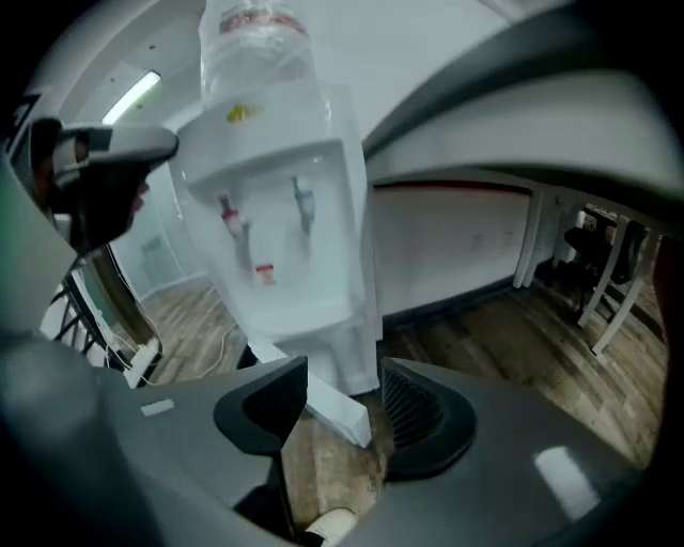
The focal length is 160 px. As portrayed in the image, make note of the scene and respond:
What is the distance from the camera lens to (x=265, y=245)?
26.2 cm

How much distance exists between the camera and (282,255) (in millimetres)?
277

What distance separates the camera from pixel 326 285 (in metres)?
0.320

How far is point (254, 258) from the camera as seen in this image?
0.880 feet

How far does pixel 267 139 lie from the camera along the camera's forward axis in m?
0.168

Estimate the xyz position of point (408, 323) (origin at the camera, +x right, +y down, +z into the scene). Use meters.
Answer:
(0.340, 0.249, 0.781)

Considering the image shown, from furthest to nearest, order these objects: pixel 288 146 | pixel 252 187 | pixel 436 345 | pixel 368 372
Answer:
1. pixel 436 345
2. pixel 368 372
3. pixel 252 187
4. pixel 288 146

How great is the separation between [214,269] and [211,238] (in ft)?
0.179

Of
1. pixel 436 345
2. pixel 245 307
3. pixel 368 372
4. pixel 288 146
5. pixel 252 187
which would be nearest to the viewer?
pixel 288 146

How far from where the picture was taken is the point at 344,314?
1.055 feet

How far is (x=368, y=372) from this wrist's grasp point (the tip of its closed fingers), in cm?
49.0

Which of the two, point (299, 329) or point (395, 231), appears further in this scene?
point (395, 231)

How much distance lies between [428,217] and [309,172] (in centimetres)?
51.3

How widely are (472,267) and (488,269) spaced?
0.157 metres

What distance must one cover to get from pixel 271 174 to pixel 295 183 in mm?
38

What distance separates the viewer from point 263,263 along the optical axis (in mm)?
276

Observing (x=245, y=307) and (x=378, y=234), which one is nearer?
(x=245, y=307)

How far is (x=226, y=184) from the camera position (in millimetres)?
196

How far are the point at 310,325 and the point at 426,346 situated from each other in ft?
1.963

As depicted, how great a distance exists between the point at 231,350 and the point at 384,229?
1081 millimetres

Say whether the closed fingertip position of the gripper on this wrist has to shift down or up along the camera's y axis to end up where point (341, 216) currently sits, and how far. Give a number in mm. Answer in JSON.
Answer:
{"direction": "up", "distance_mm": 149}

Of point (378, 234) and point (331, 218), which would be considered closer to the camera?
point (331, 218)

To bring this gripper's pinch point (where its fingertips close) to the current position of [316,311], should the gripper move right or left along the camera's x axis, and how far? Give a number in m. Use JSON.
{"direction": "left", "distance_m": 0.047}

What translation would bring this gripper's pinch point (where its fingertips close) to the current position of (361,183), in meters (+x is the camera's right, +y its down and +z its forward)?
(0.035, -0.188, 0.111)

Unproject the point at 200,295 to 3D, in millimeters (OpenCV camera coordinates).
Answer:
(-1698, 243, 1553)

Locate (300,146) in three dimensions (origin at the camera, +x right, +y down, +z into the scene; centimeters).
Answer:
(-5.7, -17.5, 18.3)

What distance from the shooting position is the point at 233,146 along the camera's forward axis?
16.3 cm
